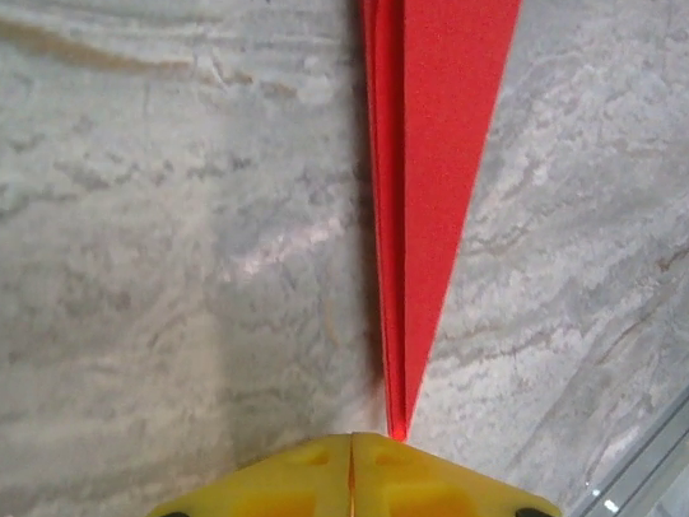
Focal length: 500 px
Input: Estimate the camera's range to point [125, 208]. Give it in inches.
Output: around 2.4 in
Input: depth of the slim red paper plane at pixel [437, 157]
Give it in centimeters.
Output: around 8.3 cm
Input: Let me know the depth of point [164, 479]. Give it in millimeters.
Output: around 75 mm
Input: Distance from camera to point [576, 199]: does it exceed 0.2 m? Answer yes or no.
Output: no
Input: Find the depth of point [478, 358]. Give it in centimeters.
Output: around 11.6 cm
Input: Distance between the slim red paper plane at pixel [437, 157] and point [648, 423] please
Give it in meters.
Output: around 0.193 m
